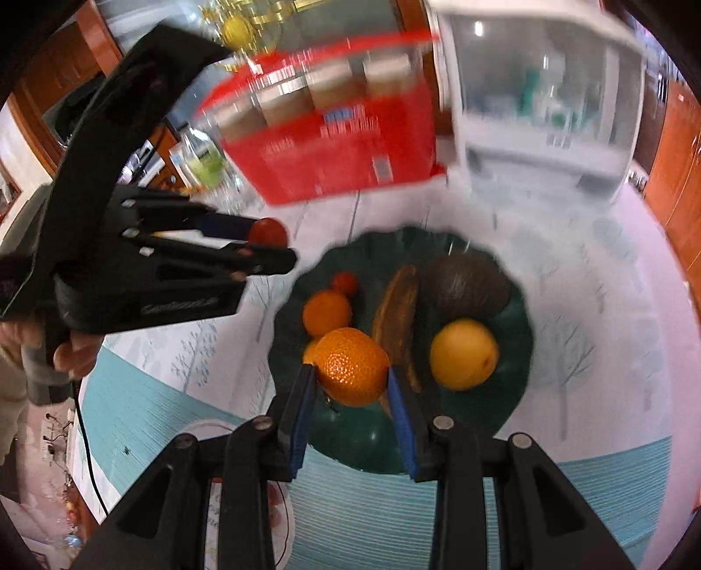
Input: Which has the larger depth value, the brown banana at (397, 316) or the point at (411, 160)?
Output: the point at (411, 160)
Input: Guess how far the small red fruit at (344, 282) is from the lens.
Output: 26.3 cm
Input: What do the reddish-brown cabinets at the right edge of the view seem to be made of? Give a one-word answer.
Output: Wood
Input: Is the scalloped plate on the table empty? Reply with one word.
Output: No
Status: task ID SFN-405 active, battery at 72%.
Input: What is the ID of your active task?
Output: My active task ID is SFN-405.
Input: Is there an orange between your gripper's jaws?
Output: Yes, there is an orange between my gripper's jaws.
